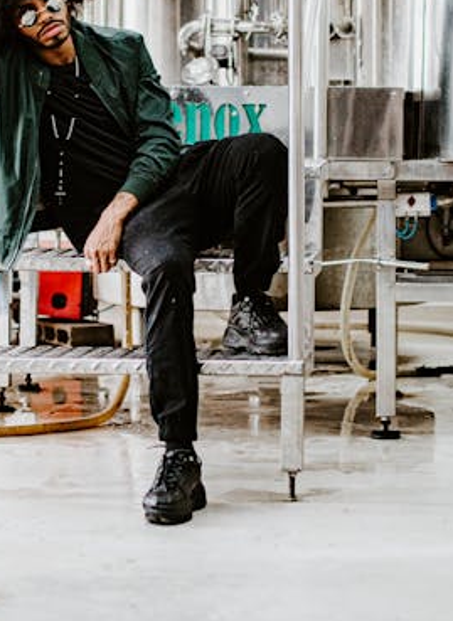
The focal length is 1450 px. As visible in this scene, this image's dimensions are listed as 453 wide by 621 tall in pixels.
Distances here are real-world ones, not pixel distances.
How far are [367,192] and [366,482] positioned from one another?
1.59 metres

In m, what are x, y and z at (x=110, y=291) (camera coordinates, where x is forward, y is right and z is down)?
(5.42, -0.43, -0.07)

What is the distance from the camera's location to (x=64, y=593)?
237 cm

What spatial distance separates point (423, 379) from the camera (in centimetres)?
468

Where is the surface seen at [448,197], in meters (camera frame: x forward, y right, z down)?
(4.23, 0.64, -0.33)

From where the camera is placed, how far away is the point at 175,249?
2.97 m

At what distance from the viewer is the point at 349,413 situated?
408 centimetres

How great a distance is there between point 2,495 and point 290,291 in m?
0.74

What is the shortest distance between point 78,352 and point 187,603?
32.6 inches

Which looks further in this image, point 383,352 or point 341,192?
point 341,192

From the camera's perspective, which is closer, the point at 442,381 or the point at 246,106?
the point at 246,106

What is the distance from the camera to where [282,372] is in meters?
2.94

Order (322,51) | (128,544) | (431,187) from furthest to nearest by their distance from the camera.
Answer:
(431,187) > (322,51) > (128,544)

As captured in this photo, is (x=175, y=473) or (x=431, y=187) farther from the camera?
(x=431, y=187)

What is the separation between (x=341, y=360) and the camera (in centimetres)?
512

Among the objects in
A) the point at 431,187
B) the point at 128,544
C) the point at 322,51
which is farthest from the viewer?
the point at 431,187

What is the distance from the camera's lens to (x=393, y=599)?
2.36 metres

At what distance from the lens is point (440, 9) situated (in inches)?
150

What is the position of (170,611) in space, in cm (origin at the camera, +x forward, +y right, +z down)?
(229, -9, 46)

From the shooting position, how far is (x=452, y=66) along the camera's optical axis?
3821 millimetres

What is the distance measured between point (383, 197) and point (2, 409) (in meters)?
1.20

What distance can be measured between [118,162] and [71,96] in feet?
0.60

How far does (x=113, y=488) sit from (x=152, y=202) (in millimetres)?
619
